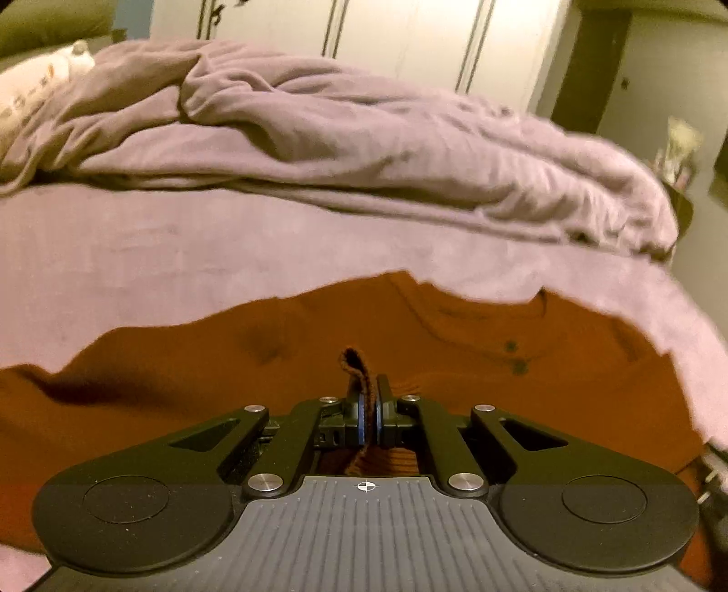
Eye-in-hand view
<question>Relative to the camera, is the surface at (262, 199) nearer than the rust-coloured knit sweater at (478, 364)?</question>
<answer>Nope</answer>
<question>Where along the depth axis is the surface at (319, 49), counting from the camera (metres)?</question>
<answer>1.528m</answer>
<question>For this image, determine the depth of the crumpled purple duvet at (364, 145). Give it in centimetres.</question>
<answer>40.4cm</answer>
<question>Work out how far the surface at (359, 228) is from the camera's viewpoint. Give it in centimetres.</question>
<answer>38.6cm</answer>
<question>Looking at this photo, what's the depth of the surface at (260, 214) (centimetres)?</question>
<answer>36.7cm</answer>
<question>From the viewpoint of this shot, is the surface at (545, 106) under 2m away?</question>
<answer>Nope</answer>
